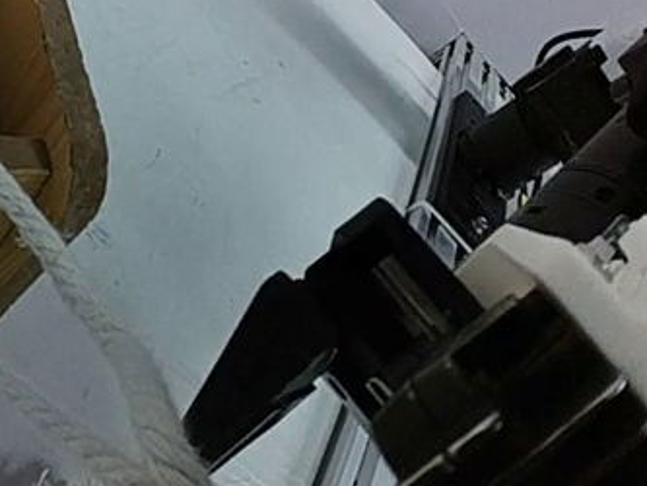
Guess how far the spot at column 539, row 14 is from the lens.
Roughly 62.5 cm from the viewpoint.
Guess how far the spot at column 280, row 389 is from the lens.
Roughly 13.9 cm from the viewpoint.
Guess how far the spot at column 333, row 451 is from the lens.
Roughly 29.9 cm from the viewpoint.
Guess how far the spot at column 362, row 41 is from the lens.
Roughly 53.9 cm from the viewpoint.
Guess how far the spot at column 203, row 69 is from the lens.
Roughly 36.6 cm from the viewpoint.
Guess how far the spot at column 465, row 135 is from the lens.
Roughly 52.0 cm from the viewpoint.
